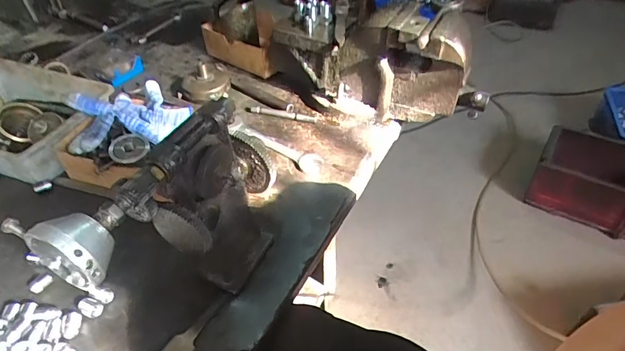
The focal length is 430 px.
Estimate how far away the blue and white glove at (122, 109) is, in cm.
56.4
